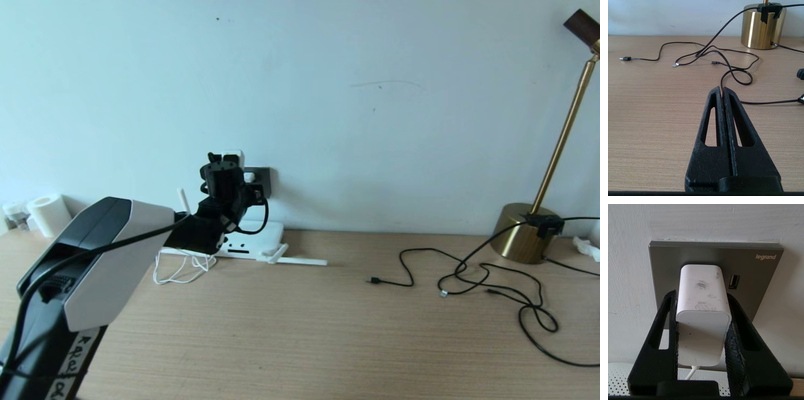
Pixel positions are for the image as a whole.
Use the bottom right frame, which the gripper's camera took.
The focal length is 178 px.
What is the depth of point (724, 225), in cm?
10.9
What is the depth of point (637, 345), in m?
0.213
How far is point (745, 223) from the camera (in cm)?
10.7
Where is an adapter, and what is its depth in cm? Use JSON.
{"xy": [703, 313], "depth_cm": 9.3}
